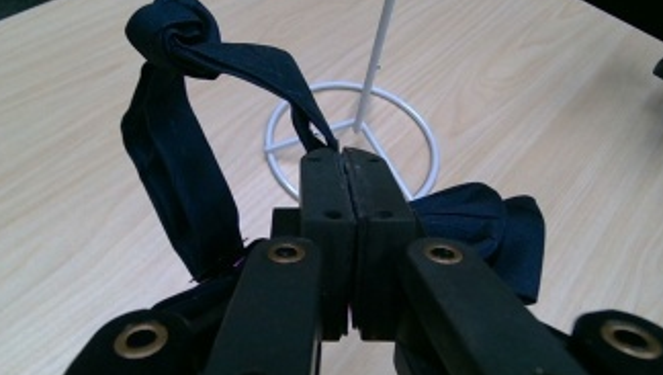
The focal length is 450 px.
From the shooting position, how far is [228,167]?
1.079ft

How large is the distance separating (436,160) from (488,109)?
3.53 inches

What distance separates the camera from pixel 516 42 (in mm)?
469

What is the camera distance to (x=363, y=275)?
0.087 meters

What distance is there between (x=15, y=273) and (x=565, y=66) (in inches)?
19.83

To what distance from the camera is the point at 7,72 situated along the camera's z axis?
34.7 centimetres

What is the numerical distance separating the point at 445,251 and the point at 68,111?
34.8cm

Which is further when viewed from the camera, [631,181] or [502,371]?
[631,181]

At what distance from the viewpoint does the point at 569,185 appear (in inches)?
14.51

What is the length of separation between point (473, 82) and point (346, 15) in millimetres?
145

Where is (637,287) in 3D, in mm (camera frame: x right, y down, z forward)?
(217, 71, 324)

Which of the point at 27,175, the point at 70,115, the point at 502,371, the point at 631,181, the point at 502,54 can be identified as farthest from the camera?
the point at 502,54

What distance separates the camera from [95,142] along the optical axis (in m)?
0.323

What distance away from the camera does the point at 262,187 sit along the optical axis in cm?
32.3

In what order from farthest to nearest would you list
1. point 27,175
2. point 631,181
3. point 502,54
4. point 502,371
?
point 502,54, point 631,181, point 27,175, point 502,371

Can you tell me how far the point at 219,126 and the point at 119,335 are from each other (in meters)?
0.304

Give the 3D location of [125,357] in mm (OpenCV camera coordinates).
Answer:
(-27, 22, 56)

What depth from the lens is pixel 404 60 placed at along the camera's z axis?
0.426 m

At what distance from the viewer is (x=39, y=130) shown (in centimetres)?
32.1

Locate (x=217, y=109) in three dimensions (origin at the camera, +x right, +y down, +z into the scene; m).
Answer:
(-0.093, -0.063, 0.359)

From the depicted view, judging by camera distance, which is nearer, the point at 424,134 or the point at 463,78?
the point at 424,134

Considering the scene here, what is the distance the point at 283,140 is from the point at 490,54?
244 mm

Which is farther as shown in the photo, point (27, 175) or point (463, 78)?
point (463, 78)
